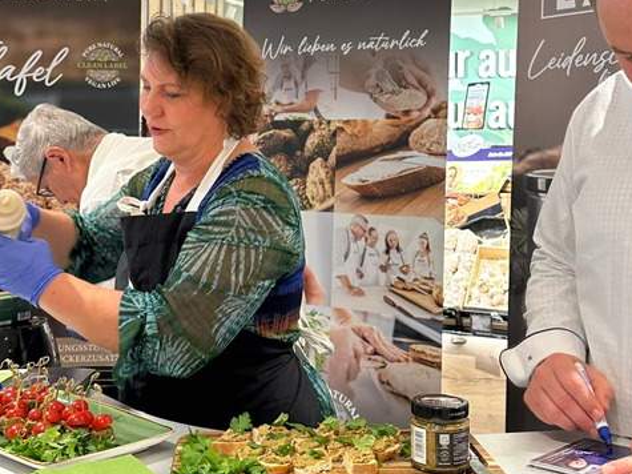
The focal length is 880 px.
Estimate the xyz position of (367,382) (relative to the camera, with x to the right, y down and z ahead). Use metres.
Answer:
(0.26, 0.74, 4.50)

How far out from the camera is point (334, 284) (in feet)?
14.8

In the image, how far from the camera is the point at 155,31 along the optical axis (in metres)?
2.60

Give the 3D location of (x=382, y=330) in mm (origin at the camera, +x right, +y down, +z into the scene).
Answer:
(334, 472, 4442)

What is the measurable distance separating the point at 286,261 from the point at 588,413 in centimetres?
90

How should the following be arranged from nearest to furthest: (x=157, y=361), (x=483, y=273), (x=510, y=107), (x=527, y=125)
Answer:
(x=157, y=361), (x=527, y=125), (x=483, y=273), (x=510, y=107)

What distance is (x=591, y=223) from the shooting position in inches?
78.6

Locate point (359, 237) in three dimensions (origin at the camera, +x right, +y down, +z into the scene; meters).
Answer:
(0.22, 0.00, 4.44)

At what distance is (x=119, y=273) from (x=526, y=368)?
4.39 ft

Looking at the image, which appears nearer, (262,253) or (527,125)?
(262,253)

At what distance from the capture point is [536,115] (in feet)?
12.8

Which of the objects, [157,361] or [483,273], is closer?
[157,361]

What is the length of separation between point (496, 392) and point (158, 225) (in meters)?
5.39

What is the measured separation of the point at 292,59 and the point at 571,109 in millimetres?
1501

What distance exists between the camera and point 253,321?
2.51m

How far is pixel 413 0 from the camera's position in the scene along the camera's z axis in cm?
426

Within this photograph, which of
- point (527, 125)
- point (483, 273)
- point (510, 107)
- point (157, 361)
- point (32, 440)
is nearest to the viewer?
point (32, 440)

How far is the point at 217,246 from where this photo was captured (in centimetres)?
229

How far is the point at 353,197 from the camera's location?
4434 mm

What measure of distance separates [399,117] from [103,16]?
155cm

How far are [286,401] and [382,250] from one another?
1890 millimetres

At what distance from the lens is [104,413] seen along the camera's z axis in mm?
2185

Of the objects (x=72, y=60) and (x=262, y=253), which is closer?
(x=262, y=253)
